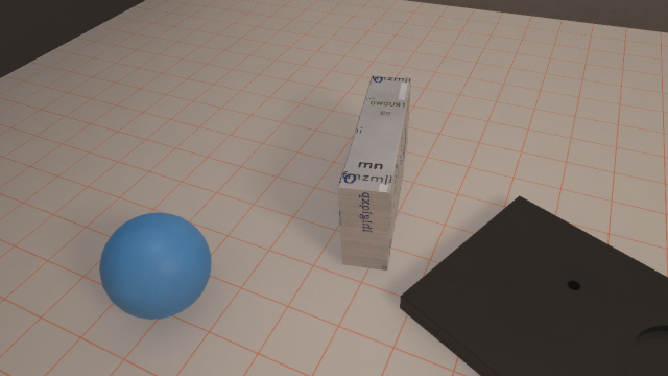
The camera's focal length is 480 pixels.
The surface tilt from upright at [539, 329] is 90 deg.
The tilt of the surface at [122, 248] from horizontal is 24 deg.
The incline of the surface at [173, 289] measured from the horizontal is 77 deg.
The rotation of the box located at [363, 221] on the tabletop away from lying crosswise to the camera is 78 deg.
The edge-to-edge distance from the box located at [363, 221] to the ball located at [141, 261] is 7.3cm.
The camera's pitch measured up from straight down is 48 deg.
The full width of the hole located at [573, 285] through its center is 0.7cm.
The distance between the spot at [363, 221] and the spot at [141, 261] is 11.4cm.
